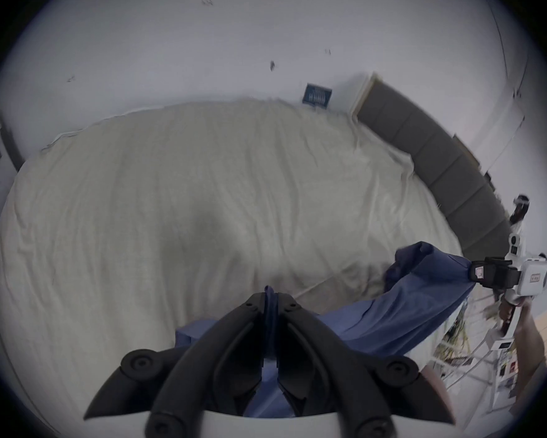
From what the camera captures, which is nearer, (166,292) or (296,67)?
(166,292)

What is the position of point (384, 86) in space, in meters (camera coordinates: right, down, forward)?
(0.611, -0.731, 0.659)

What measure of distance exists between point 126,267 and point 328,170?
0.546 meters

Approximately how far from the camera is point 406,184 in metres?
0.577

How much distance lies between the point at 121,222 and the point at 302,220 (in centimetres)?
38.2

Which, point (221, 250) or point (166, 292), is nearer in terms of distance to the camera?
point (166, 292)

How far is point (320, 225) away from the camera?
0.381 m

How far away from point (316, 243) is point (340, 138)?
20.40 inches

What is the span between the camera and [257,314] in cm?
8.3

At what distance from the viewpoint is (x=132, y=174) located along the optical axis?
32.9cm

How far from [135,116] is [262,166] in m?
0.579

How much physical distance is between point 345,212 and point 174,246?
390 mm

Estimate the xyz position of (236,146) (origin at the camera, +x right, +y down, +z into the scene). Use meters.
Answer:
(-0.104, -0.201, 0.459)

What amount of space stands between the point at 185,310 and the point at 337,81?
1193 millimetres

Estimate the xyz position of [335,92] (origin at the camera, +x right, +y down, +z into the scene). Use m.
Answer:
(0.366, -0.755, 0.834)

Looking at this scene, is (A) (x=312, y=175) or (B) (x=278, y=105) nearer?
(A) (x=312, y=175)

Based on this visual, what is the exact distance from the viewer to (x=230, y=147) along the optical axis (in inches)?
17.84

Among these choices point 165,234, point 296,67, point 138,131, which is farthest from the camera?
point 296,67

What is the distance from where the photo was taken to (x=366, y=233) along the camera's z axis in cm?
40.4

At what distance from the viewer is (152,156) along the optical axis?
37.4 centimetres

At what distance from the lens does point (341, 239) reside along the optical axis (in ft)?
1.233

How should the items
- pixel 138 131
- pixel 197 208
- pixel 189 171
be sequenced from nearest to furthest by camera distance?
pixel 197 208
pixel 189 171
pixel 138 131
